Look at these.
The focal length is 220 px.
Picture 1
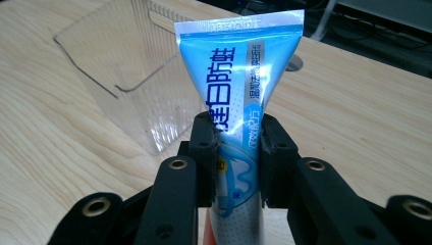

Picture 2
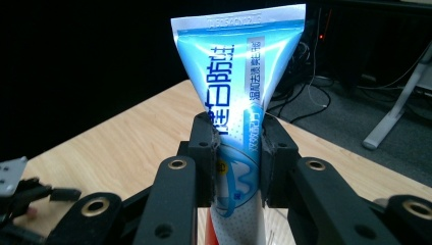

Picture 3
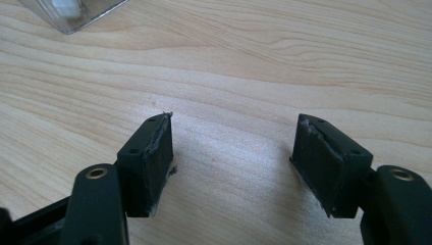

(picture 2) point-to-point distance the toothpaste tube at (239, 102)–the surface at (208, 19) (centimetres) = 4
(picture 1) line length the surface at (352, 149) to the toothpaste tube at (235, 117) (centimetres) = 23
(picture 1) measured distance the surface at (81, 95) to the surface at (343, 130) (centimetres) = 34
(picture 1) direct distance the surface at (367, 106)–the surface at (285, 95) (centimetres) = 11
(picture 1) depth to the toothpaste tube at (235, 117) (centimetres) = 9
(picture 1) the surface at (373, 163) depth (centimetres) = 25
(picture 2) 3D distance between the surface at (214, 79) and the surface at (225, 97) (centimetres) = 1
